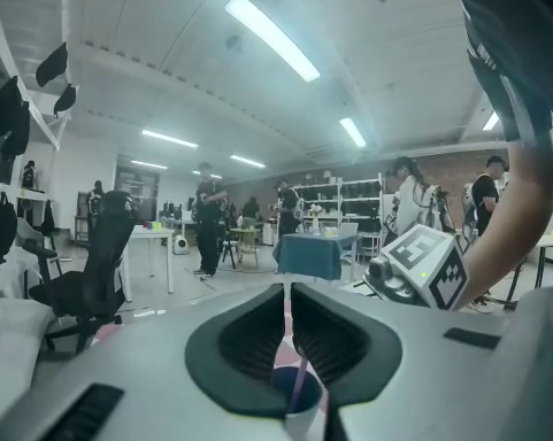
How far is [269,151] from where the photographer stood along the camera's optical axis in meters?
4.653

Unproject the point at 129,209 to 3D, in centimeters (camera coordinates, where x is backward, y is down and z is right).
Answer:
(-89.4, -5.1, -91.1)

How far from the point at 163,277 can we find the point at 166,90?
277.5cm

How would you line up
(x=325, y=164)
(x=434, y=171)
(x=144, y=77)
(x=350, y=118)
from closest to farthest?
1. (x=144, y=77)
2. (x=350, y=118)
3. (x=434, y=171)
4. (x=325, y=164)

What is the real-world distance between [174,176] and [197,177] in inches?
30.33

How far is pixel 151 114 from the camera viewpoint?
8.873 feet

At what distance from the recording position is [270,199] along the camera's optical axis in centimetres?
503.1

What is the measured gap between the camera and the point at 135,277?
6.659 ft

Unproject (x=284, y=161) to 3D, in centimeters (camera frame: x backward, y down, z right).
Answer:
(-498.1, -177.2, 23.7)

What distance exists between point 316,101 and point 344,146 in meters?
1.995

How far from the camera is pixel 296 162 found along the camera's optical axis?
491.3cm

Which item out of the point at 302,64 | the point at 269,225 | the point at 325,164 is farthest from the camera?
the point at 269,225

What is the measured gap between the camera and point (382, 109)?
2367 mm

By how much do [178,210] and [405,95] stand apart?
585.9 cm

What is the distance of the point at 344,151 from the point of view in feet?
13.810

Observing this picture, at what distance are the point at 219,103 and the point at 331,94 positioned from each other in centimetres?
188.7

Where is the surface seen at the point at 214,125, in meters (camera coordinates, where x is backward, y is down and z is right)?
(-3.324, -2.036, -1.363)

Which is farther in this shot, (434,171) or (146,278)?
(434,171)

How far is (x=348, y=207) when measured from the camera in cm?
409.8

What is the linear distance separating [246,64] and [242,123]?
1350 millimetres

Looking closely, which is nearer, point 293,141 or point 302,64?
point 302,64

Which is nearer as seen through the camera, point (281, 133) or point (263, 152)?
point (281, 133)

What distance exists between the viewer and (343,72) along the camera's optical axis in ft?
5.435
